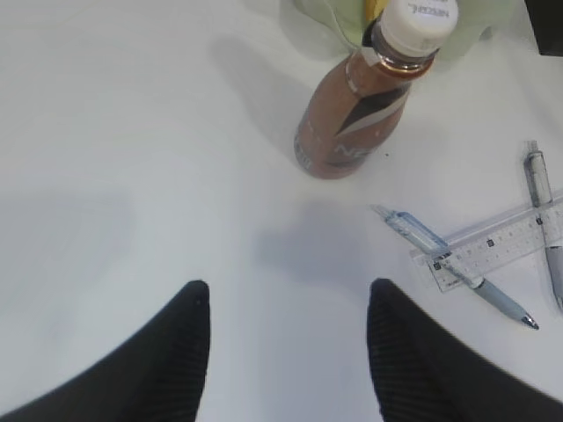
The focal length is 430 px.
How would you describe where the coffee at (366, 98) is, relative to the fingers, on all three gripper axes?
1.7 inches right, then 1.5 inches up, then 5.6 inches forward
State whether the blue-grey pen at (457, 273) appears left or right of the gripper.
right
Depth reading at the blue-grey pen at (457, 273)?
roughly 12.9 inches
